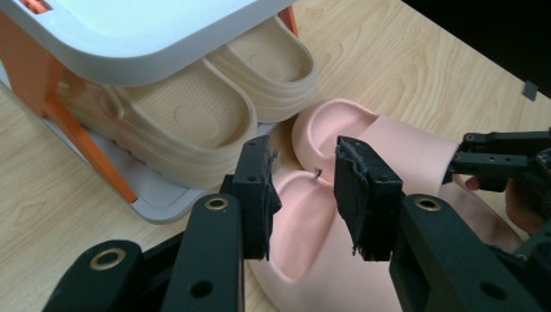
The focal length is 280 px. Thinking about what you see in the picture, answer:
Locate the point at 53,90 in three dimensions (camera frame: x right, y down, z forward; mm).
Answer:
(-124, -37, 157)

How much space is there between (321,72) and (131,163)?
0.246m

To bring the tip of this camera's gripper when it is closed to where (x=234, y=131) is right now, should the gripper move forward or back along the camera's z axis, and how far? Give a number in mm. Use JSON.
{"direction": "forward", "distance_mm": 111}

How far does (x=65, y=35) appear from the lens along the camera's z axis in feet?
0.267

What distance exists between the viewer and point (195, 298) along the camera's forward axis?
0.159ft

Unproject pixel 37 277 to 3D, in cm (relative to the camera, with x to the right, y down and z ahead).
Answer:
(-16.1, 8.2, 18.9)

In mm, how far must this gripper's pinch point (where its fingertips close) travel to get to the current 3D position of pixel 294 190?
123

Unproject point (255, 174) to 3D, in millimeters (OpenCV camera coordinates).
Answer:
(-6, 5, 80)

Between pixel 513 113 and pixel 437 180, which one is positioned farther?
pixel 513 113

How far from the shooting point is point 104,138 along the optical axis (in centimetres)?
23.8

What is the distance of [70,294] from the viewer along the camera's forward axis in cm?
5.1

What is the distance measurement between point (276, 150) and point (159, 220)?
126 millimetres

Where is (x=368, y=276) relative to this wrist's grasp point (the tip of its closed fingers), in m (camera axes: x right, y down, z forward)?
(0.050, 0.070, 0.067)

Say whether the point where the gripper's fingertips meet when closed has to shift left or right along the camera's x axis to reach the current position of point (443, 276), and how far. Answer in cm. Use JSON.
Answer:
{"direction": "right", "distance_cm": 2.3}

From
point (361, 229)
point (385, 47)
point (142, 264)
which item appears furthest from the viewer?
point (385, 47)

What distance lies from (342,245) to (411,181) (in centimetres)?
8.0

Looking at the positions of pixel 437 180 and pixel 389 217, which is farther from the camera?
pixel 437 180

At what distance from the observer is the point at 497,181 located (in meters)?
0.234

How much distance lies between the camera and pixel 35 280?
0.188 m

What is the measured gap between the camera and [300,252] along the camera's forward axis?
0.221 m

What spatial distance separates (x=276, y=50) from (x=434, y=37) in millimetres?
335

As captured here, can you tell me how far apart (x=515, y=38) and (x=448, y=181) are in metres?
0.491

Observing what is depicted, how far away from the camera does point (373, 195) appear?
78 mm

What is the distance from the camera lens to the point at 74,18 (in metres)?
0.085

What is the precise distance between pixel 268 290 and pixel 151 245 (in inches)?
3.76

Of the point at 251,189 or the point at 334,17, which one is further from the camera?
the point at 334,17

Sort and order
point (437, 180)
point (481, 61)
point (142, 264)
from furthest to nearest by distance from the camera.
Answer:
1. point (481, 61)
2. point (437, 180)
3. point (142, 264)
